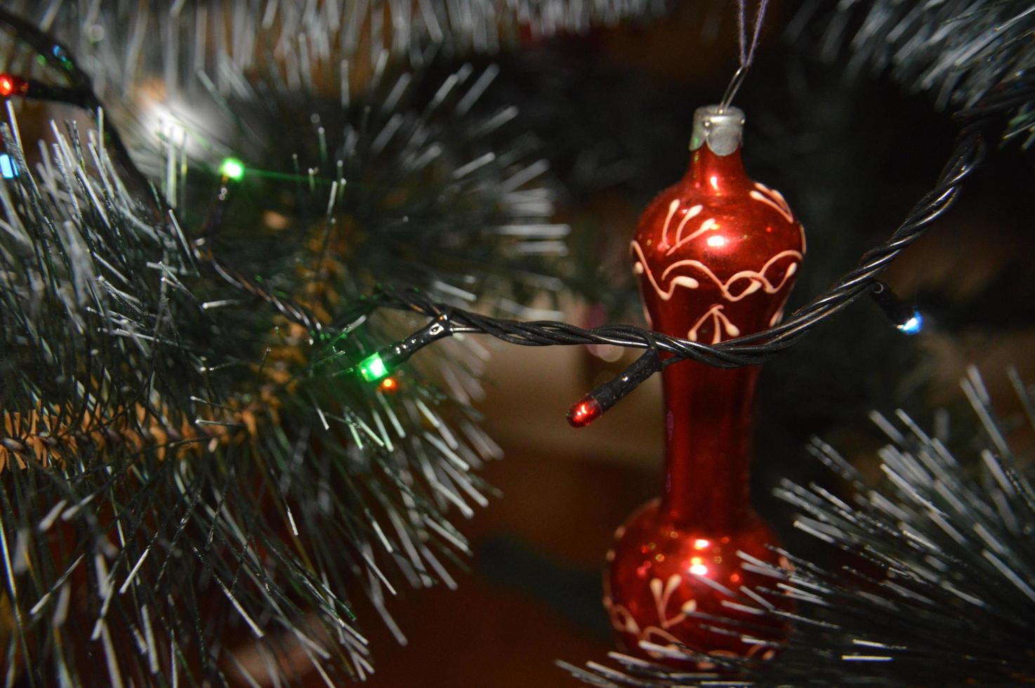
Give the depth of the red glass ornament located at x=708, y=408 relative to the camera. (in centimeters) About 19.2 cm.
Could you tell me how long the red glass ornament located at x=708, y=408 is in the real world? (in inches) About 3.9 in.
